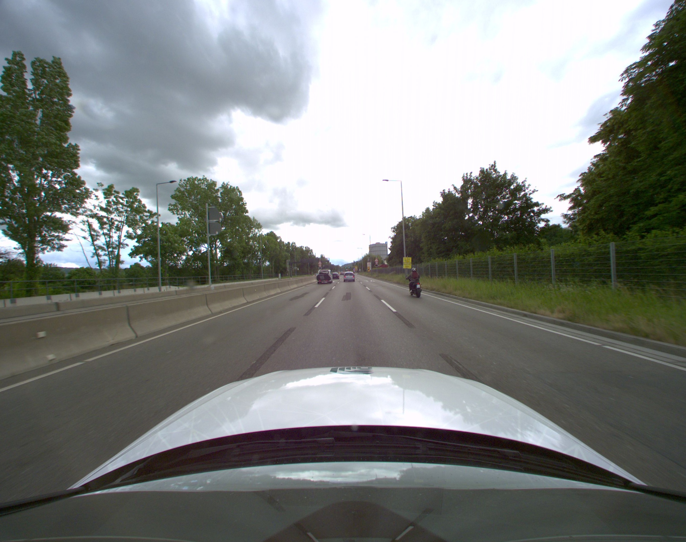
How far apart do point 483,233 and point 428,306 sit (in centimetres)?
2457

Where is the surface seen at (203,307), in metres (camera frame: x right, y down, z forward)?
(-5.36, 1.39, 9.51)

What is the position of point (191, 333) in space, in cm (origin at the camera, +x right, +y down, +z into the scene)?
(-406, 163, 667)

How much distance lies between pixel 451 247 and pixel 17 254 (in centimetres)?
4283

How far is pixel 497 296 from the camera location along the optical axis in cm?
1097

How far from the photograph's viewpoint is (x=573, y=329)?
619 centimetres

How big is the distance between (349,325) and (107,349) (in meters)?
5.34

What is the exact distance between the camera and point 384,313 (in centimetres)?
911

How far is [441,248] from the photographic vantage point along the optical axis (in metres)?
38.0

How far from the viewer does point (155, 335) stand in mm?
6514

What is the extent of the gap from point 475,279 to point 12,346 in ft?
63.9

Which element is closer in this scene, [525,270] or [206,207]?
[206,207]

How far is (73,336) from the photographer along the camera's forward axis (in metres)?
5.00

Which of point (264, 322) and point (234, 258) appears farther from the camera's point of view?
point (234, 258)

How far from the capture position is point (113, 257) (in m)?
28.8

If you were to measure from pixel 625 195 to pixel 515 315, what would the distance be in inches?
404

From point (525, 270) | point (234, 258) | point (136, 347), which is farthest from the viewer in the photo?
point (234, 258)

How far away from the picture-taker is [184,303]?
850cm

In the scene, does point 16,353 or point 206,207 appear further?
point 206,207

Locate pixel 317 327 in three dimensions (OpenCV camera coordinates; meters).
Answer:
(-0.83, 1.55, 7.01)

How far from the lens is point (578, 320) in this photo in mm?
6479

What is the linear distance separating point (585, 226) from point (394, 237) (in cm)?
5049

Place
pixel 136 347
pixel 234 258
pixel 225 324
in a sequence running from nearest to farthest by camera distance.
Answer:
pixel 136 347 → pixel 225 324 → pixel 234 258
